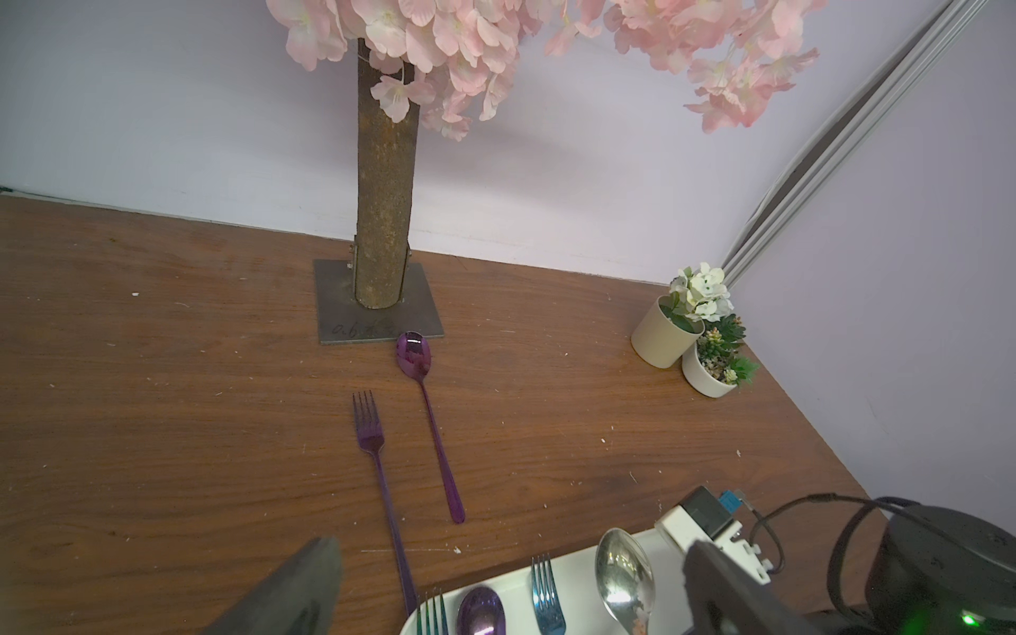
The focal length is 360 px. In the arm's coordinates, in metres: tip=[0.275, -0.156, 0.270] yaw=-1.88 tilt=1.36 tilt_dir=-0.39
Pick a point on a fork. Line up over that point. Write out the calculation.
Fork: at (365, 408)
Going straight down, the gripper lands: below the picture
Offset right in the picture ~ -0.081 m
Offset up in the picture ~ 0.214 m
Picture right, in the arm's axes = (cos(yaw), sin(yaw)) = (cos(-1.88), sin(-1.88)) = (-0.304, -0.953)
Picture up, in the arm's axes = (-sin(yaw), cos(yaw)) = (0.953, -0.304)
Move = offset right * picture right + offset up * picture up = -0.081 * (-0.304, -0.953) + 0.214 * (0.953, -0.304) = (0.229, 0.012) m
Target = tip + move = (0.275, -0.156) + (0.229, 0.012) = (0.504, -0.144) m
Distance to move = sqrt(0.229**2 + 0.012**2) = 0.229 m
Lined up before moving (within 0.02 m)? 0.229 >= 0.02, so no
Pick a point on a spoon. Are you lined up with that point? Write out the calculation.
Spoon: at (626, 585)
Going straight down, the gripper lands: below the picture
Offset right in the picture ~ 0.165 m
Offset up in the picture ~ 0.065 m
Picture right, in the arm's axes = (cos(yaw), sin(yaw)) = (cos(-1.88), sin(-1.88)) = (-0.304, -0.953)
Picture up, in the arm's axes = (-sin(yaw), cos(yaw)) = (0.953, -0.304)
Move = offset right * picture right + offset up * picture up = 0.165 * (-0.304, -0.953) + 0.065 * (0.953, -0.304) = (0.012, -0.177) m
Target = tip + move = (0.275, -0.156) + (0.012, -0.177) = (0.287, -0.333) m
Distance to move = sqrt(0.012**2 + (-0.177)**2) = 0.177 m
Lined up (within 0.02 m)? 0.177 >= 0.02, so no
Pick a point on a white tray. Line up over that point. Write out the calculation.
White tray: at (587, 616)
Going straight down, the gripper lands: below the picture
Offset right in the picture ~ 0.164 m
Offset up in the picture ~ 0.062 m
Picture right, in the arm's axes = (cos(yaw), sin(yaw)) = (cos(-1.88), sin(-1.88)) = (-0.304, -0.953)
Picture up, in the arm's axes = (-sin(yaw), cos(yaw)) = (0.953, -0.304)
Move = offset right * picture right + offset up * picture up = 0.164 * (-0.304, -0.953) + 0.062 * (0.953, -0.304) = (0.009, -0.175) m
Target = tip + move = (0.275, -0.156) + (0.009, -0.175) = (0.284, -0.331) m
Distance to move = sqrt(0.009**2 + (-0.175)**2) = 0.175 m
Lined up before moving (within 0.02 m)? 0.175 >= 0.02, so no
